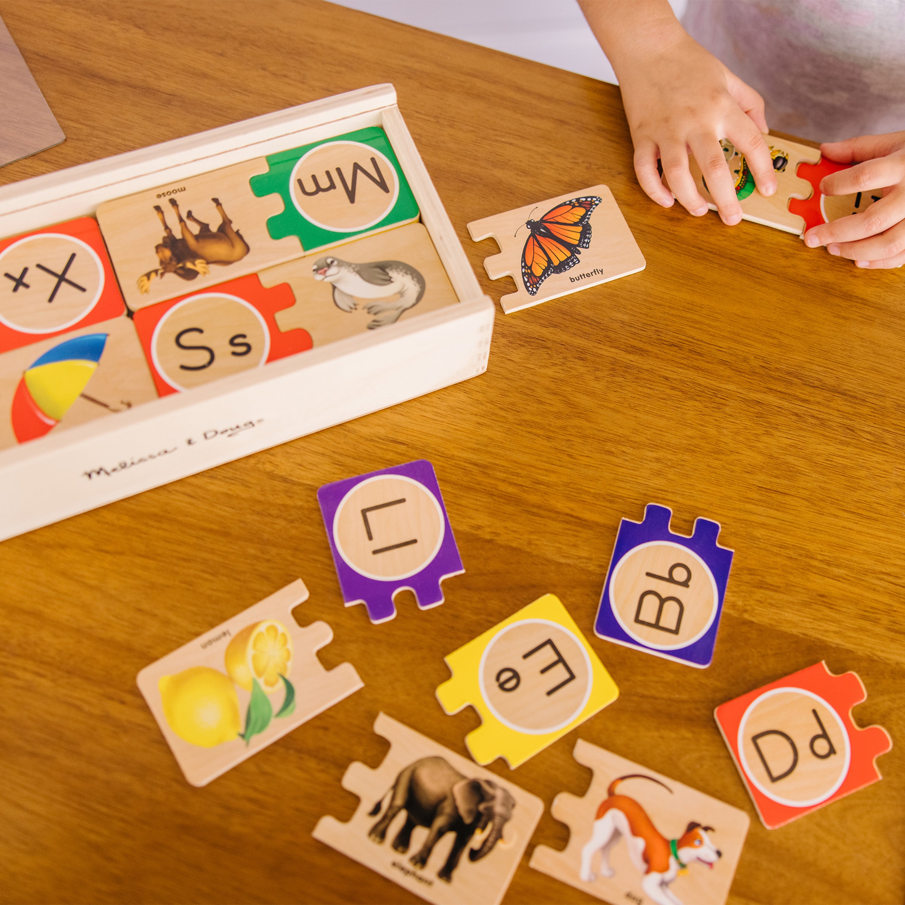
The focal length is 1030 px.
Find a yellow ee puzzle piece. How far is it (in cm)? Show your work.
Location: (526, 682)
Edge pixels: (466, 737), (585, 641)
Size in pixels = sqrt((585 - 466)^2 + (737 - 641)^2) = 153 px
True size: about 6.1 cm
Distance from the camera = focal length * true size / size in pixels = 1030 * 6.1 / 153 = 41.1 cm
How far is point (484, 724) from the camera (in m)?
0.403
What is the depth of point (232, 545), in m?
0.427
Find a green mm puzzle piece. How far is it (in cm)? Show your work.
Location: (300, 220)
Edge pixels: (258, 196), (406, 182)
Size in pixels = sqrt((406 - 258)^2 + (196 - 182)^2) = 149 px
True size: about 6.6 cm
Distance from the camera = focal length * true size / size in pixels = 1030 * 6.6 / 149 = 45.6 cm
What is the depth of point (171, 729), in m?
0.396
